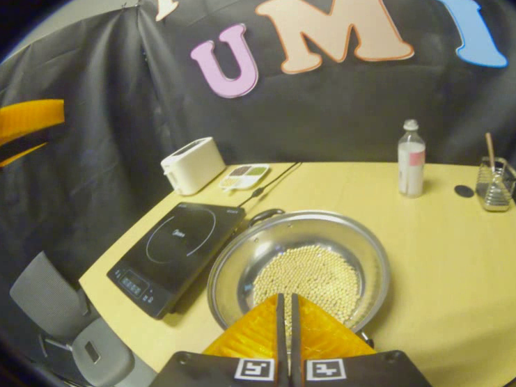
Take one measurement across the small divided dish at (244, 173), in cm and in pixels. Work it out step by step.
Real size ≈ 16.4 cm
Edges: (219, 183), (268, 172)
Size in the image = √((268 − 219)² + (183 − 172)²) = 50 px
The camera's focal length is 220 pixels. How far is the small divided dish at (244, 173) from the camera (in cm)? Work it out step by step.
Depth = focal length × real size / size in the image = 220 × 16.4 / 50 = 72.2 cm
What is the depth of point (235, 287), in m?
0.335
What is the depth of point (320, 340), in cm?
8.9
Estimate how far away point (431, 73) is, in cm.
40.3
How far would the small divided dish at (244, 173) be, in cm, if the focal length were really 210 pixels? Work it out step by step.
Depth = focal length × real size / size in the image = 210 × 16.4 / 50 = 68.9 cm
